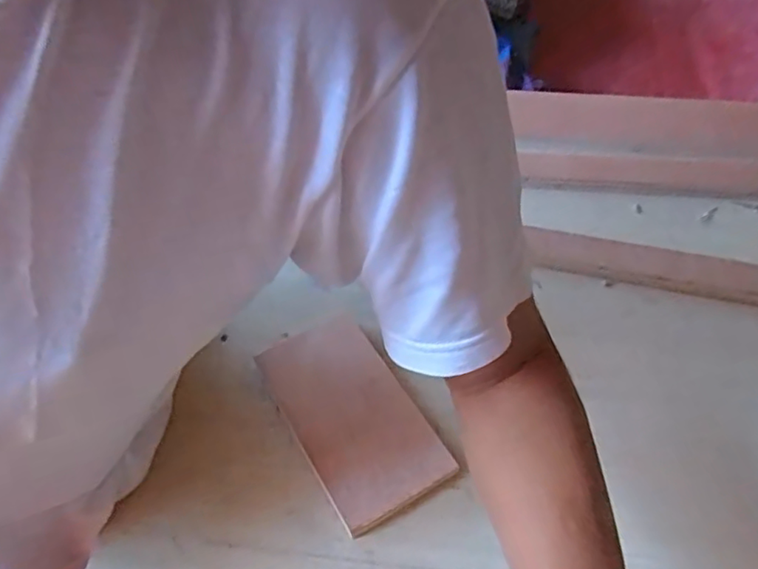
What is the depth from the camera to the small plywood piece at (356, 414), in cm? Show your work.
Edges: (300, 332), (404, 508)
Physical size across the view ≈ 17.8 cm
Apparent size = √((404 − 300)² + (508 − 332)²) = 204 px
Focal length ≈ 580 px
Depth = focal length × physical size / apparent size = 580 × 17.8 / 204 = 50.6 cm
